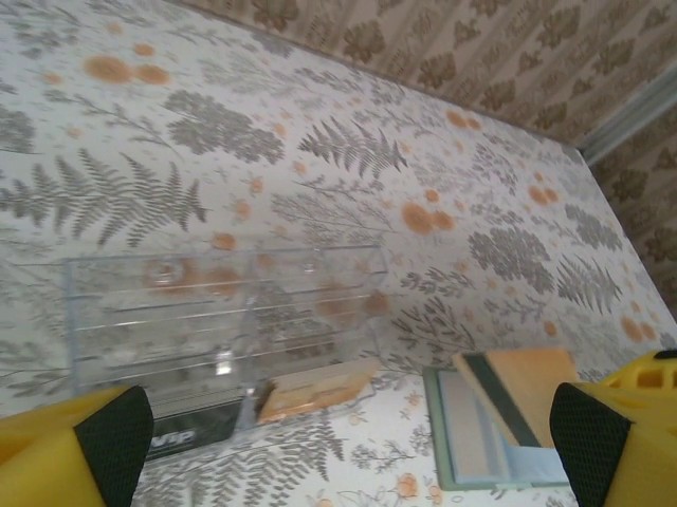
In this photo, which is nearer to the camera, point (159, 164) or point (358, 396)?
point (358, 396)

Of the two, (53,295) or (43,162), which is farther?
(43,162)

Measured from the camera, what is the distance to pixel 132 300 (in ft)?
1.008

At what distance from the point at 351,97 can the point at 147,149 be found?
0.982ft

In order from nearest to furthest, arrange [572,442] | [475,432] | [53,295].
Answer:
[572,442]
[53,295]
[475,432]

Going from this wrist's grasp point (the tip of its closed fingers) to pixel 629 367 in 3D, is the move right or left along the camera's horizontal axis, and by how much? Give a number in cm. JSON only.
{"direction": "right", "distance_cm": 13.3}

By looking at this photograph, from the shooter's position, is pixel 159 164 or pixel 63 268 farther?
pixel 159 164

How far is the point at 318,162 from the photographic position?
0.476m

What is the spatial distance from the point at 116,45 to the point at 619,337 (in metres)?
0.716

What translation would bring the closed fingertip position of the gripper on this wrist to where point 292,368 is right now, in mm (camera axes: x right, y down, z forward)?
(-42, 58, 241)

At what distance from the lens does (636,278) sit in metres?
0.669

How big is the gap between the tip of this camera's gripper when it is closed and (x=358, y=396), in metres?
0.268

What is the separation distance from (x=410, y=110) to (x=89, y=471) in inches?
24.70

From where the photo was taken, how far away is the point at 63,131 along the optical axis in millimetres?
353

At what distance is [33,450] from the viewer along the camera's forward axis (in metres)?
0.066

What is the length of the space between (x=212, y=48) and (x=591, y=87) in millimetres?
676

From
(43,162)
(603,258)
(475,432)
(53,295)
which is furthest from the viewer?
(603,258)

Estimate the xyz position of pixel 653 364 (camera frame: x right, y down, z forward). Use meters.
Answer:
(0.142, 0.051, 0.186)

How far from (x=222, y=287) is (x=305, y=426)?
0.129m

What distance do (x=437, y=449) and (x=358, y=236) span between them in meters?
0.218

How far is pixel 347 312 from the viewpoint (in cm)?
38.7

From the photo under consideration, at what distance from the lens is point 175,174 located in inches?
14.99

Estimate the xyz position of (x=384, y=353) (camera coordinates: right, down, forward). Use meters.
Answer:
(0.039, 0.092, 0.381)

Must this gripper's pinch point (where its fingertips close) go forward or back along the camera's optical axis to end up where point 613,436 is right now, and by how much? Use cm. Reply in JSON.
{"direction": "back", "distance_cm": 2.0}

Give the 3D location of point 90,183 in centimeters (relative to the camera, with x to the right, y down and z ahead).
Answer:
(-21.0, -5.9, 34.0)

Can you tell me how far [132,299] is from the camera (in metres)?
0.308

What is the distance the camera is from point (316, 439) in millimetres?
314
